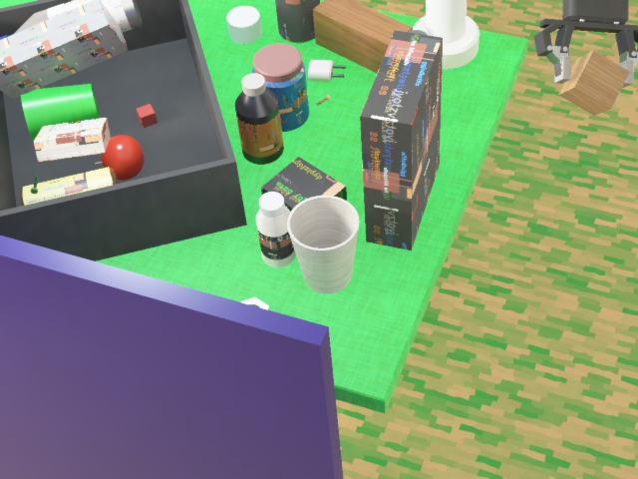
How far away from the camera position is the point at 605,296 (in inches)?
87.21

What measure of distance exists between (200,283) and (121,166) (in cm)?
20.5

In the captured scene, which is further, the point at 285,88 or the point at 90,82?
the point at 90,82

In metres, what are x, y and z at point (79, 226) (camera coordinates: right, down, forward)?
(-0.296, -0.017, 1.395)

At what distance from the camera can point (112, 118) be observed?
5.297 feet

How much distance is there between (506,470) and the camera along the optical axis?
1990 mm

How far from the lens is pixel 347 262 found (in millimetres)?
1353

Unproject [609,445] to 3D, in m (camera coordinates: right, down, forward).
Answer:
(0.517, 0.366, 2.008)

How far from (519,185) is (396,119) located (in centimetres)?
120.3

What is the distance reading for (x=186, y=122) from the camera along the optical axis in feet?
5.25

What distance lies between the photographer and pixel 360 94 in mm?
1618

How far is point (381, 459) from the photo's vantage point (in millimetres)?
2019

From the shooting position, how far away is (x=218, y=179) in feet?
4.58

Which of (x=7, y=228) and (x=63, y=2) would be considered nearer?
(x=7, y=228)

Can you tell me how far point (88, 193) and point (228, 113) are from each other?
31.4 cm

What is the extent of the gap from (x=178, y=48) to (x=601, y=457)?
1.02m

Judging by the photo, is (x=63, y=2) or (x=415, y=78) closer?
(x=415, y=78)
